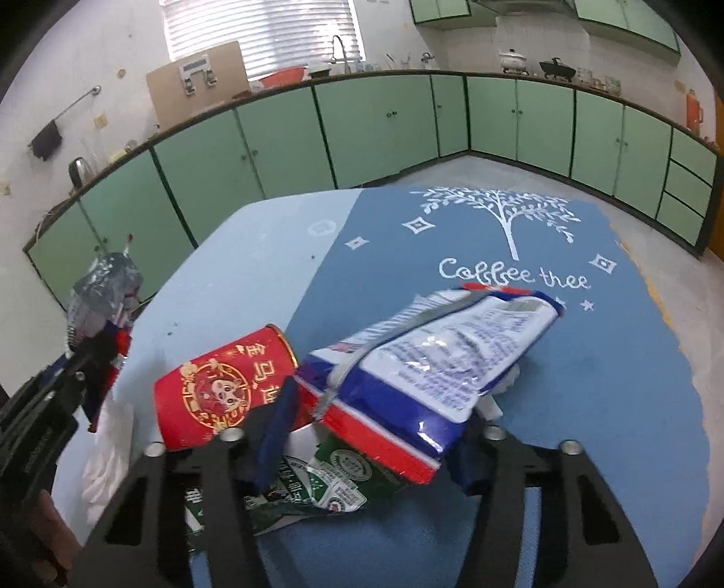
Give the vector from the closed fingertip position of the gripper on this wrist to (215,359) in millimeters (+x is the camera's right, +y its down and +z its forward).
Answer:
(-81, -8, 7)

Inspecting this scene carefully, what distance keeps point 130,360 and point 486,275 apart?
33.9 cm

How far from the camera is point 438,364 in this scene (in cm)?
8.6

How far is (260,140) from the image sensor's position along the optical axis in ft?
3.77

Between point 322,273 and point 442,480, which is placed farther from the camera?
point 322,273

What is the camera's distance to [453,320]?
105mm

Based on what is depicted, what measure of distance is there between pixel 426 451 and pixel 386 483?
28 millimetres

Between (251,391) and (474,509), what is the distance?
0.12 m

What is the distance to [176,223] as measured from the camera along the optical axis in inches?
43.74

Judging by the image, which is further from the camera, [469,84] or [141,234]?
[469,84]

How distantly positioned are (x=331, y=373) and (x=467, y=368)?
0.150ft

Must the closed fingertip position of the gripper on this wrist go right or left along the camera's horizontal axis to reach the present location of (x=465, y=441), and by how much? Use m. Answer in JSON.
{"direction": "right", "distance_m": 0.031}

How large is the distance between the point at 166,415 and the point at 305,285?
15.2cm

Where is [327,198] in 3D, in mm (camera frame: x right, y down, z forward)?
(-46, -146, 351)

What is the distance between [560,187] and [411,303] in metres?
2.03

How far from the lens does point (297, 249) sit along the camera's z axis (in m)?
0.27

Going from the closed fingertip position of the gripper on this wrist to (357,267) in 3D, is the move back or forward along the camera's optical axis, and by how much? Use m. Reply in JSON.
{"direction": "forward", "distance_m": 0.103}

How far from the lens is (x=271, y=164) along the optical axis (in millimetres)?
1254

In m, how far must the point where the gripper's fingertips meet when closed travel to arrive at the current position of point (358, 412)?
0.05

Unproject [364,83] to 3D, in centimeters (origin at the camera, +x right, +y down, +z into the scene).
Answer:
(1.5, -131.6, 123.6)

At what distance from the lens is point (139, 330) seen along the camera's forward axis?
0.24 m

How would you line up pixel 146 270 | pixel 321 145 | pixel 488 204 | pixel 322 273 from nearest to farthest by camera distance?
pixel 322 273
pixel 488 204
pixel 146 270
pixel 321 145

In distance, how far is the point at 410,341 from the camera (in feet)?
0.31

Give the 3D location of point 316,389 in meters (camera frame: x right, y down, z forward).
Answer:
(-0.016, 0.029, 0.095)

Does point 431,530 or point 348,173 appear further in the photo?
point 348,173

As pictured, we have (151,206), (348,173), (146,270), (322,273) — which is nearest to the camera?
(322,273)

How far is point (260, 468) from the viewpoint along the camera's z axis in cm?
6.4
